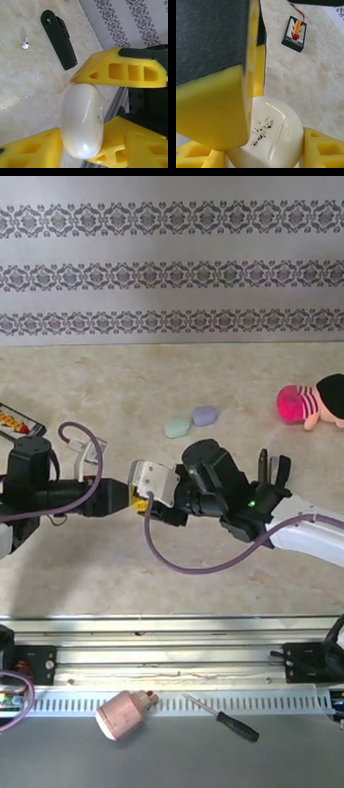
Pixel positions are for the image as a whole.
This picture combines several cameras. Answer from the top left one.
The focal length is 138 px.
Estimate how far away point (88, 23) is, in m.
0.622
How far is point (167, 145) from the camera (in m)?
0.066
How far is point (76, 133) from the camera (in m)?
0.072
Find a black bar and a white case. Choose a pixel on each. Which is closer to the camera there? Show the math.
Black bar: at (58, 38), depth ≈ 35.6 cm
White case: at (82, 121), depth ≈ 7.3 cm
Depths: 7.3 < 35.6
Closer: white case
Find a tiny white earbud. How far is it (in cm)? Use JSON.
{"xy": [25, 42], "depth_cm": 27.9}
